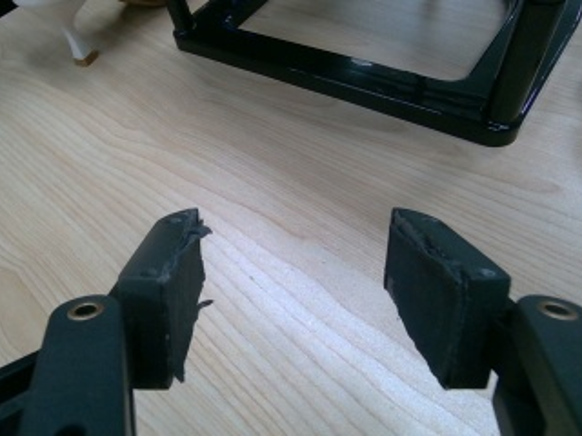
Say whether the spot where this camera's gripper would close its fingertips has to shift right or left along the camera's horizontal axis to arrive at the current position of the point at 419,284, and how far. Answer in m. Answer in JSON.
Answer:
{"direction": "right", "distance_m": 0.026}

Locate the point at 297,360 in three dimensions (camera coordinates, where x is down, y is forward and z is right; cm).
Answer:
(6.3, 17.4, 0.3)

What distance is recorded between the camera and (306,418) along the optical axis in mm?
161

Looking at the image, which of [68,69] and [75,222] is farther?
[68,69]

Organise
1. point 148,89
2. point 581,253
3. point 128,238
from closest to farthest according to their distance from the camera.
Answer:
point 581,253 → point 128,238 → point 148,89

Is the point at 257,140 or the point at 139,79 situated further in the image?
the point at 139,79

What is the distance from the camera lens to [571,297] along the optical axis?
0.175 meters

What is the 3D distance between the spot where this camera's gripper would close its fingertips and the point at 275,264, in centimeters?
9.2

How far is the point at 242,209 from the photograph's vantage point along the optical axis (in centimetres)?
22.5

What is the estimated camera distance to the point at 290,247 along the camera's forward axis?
20.7 cm

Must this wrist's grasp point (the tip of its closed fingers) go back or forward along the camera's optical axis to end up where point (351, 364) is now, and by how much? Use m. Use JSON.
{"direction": "forward", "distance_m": 0.058}

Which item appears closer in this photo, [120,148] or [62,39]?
[120,148]

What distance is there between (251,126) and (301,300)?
12.8 cm

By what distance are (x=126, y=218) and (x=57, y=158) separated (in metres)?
0.092

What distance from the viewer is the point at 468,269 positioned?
2.82 inches

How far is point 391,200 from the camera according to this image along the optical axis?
215 mm

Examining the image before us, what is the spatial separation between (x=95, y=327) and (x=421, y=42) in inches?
11.53

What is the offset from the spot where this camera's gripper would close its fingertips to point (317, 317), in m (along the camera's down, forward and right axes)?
(0.039, 0.072, 0.011)

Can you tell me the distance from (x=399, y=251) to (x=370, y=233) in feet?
0.367

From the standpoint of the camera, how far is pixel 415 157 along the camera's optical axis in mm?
229

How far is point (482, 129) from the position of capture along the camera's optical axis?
221 mm

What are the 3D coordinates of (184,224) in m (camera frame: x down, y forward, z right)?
(0.001, 0.091, -0.025)

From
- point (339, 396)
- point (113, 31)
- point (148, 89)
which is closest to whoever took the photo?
point (339, 396)

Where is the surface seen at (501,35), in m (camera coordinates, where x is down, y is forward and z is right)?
(-0.117, 0.260, 0.133)

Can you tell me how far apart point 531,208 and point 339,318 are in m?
0.110

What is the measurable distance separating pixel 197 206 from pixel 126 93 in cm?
14.0

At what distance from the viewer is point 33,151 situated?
0.283 meters
